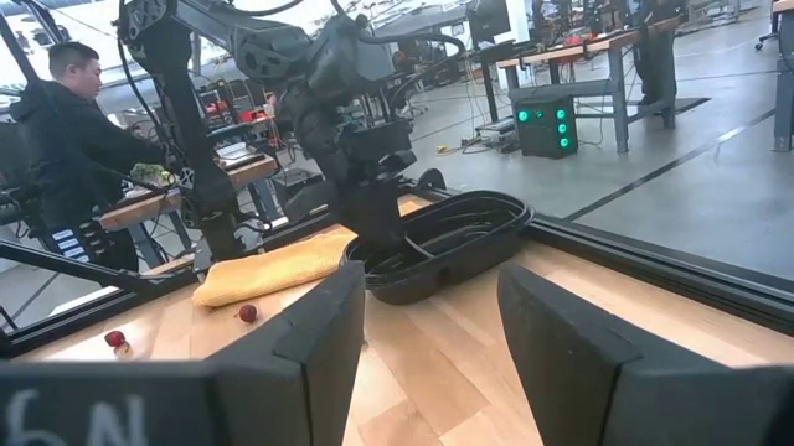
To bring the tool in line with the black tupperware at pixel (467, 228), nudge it right.
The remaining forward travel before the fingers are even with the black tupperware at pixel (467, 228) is 16.3 in.
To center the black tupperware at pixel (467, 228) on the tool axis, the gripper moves 3.4 in right and 5.8 in down.
